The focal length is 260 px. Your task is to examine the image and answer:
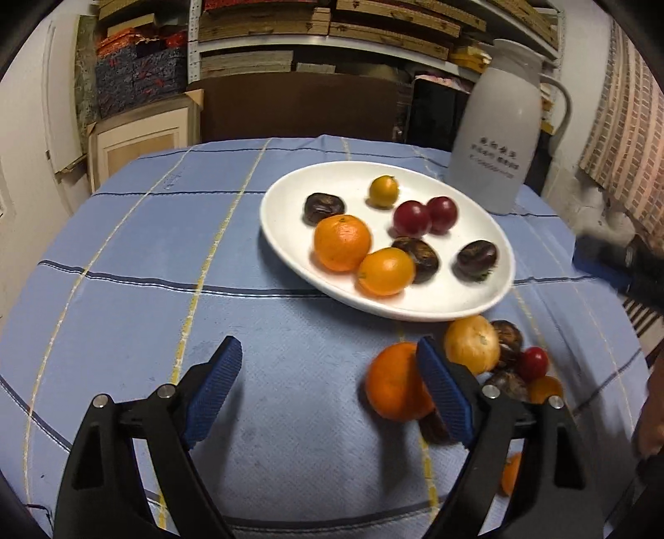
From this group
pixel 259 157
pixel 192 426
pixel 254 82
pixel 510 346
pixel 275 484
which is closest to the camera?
pixel 192 426

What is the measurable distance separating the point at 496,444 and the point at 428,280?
0.18 meters

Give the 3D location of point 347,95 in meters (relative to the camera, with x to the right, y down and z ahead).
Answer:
(0.082, -0.734, 0.872)

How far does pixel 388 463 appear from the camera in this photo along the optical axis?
0.374ft

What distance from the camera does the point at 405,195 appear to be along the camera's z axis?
31.8cm

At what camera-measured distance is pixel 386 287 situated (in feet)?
0.57

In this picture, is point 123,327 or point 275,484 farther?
point 123,327

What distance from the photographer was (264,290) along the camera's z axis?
0.649 ft

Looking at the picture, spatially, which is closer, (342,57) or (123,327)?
(123,327)

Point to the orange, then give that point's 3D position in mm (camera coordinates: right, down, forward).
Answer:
[397, 387], at (34, 57, 115)

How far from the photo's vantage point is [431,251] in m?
0.21

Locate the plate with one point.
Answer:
[290,244]

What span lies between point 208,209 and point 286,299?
0.552ft

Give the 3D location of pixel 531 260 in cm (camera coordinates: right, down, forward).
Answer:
(28.0, -1.7, 27.0)

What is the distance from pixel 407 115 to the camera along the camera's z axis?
904 millimetres

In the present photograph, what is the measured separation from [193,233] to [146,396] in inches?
6.83

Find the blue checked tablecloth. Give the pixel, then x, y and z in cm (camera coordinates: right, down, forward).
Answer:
(165, 256), at (-15.9, -1.6, 21.3)

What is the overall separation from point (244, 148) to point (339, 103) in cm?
69.2

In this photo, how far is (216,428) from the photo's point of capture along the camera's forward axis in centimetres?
12.0

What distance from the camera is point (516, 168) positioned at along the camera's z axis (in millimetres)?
289
